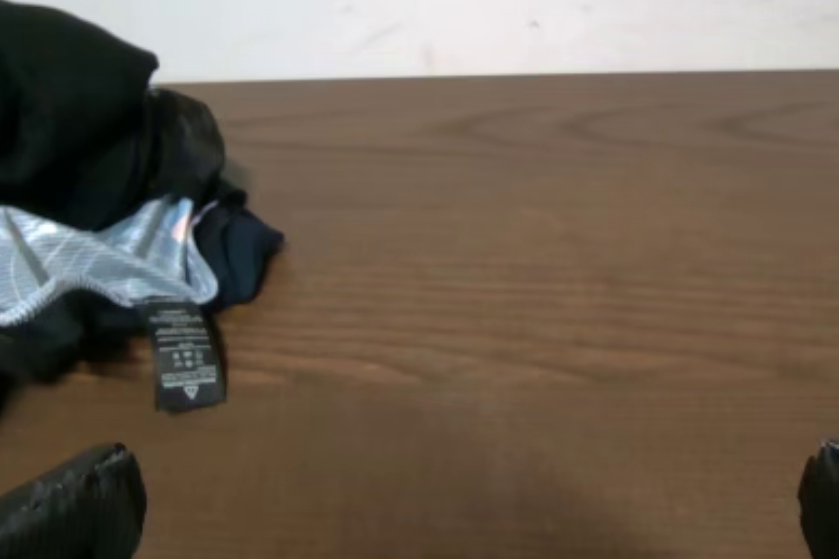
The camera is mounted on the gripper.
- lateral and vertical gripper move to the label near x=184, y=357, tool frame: Left: 12.6 centimetres; down: 10.9 centimetres
